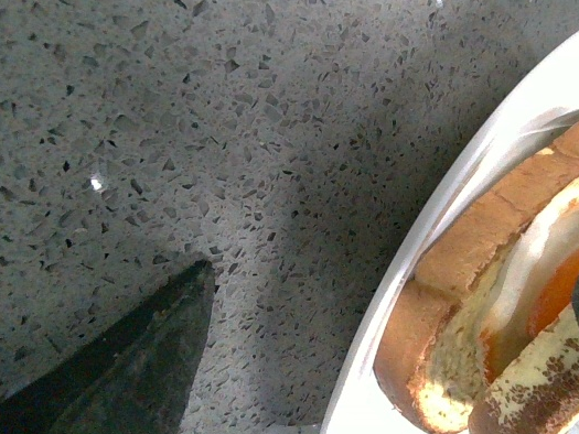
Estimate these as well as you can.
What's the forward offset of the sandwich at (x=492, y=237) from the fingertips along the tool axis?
1.3 inches
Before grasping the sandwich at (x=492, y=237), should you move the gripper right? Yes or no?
yes
